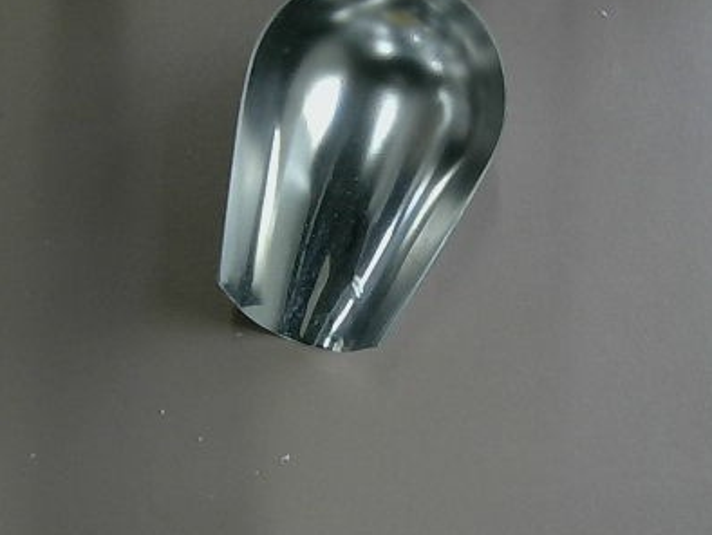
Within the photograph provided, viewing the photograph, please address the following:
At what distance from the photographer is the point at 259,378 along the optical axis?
34.4cm

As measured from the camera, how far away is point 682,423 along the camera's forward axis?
337 millimetres

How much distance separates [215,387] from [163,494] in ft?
0.155

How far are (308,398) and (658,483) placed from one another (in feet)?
0.488

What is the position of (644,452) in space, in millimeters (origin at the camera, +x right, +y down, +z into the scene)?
(119, 77, 337)

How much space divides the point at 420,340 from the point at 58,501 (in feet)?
0.521

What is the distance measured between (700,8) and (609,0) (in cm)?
3.9

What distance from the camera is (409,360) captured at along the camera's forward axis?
0.342 meters

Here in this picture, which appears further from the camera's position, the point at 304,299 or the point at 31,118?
the point at 31,118

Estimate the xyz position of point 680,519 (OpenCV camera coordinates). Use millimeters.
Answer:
(134, 104, 335)

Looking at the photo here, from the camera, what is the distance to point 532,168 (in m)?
0.345

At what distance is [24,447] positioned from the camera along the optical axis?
13.60 inches

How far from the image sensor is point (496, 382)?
34.0cm

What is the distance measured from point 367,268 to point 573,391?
10.0 cm

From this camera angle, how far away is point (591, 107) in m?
0.345

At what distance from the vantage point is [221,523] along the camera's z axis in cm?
34.1

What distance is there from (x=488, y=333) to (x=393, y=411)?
5.1 centimetres

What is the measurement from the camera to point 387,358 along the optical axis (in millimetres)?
343

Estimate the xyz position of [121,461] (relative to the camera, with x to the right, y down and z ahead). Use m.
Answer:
(-0.094, 0.078, 0.344)
